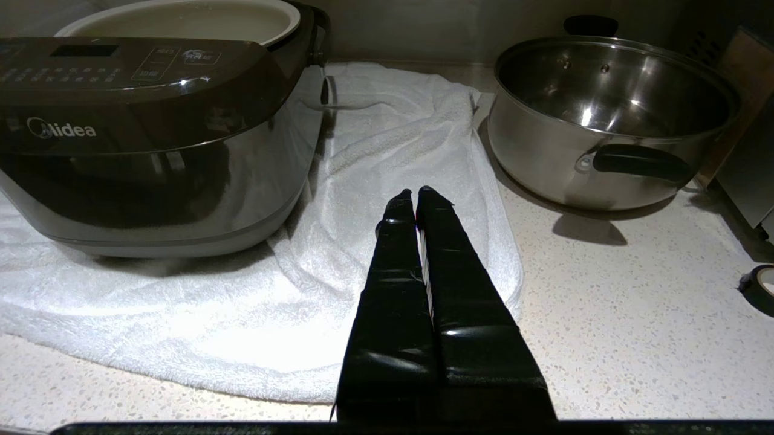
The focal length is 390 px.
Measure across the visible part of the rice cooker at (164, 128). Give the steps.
True span ≈ 17.6 cm
Edge pixels: (163, 37), (166, 256)
Span in pixels = √((166 − 163)² + (256 − 37)²) = 219 px
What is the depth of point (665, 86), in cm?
49.9
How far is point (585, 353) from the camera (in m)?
0.341
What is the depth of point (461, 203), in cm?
44.5
